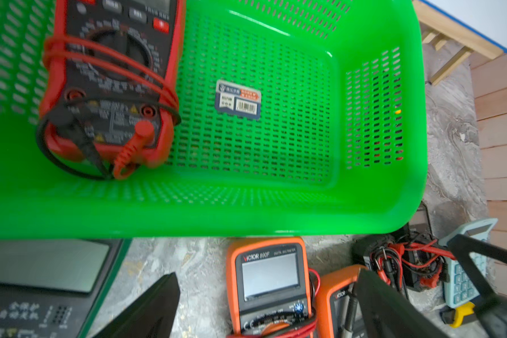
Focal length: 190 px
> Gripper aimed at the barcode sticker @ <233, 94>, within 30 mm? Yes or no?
No
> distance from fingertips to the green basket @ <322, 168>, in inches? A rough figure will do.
7
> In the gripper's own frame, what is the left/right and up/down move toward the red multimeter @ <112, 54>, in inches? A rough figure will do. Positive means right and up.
(-4, 4)
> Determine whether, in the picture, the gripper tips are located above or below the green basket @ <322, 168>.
Below
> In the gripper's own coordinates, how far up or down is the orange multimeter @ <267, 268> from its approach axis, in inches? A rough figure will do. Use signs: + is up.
-3
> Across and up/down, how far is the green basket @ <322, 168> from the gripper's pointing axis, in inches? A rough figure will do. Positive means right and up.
(3, -1)
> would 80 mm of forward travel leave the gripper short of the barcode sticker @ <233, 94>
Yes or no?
Yes
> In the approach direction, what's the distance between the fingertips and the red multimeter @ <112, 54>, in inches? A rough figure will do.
3
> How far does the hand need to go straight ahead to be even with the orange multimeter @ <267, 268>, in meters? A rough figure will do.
0.06
